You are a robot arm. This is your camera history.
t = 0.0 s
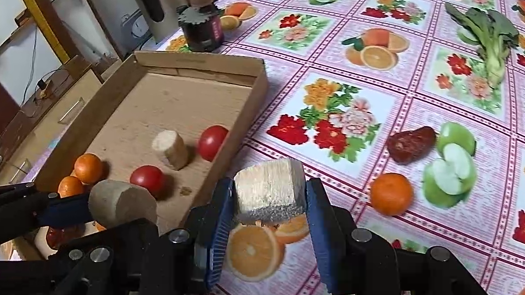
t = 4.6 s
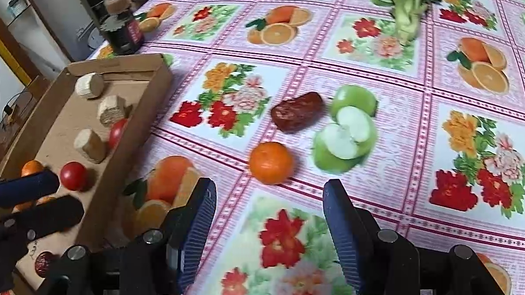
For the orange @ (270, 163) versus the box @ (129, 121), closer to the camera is the orange.
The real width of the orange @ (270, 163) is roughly 1.3 inches.
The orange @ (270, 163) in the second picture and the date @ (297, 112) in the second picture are 1.9 inches apart.
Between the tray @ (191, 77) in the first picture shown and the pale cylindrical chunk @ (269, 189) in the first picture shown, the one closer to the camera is the pale cylindrical chunk.
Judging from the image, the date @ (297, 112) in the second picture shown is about 1.7 inches long.
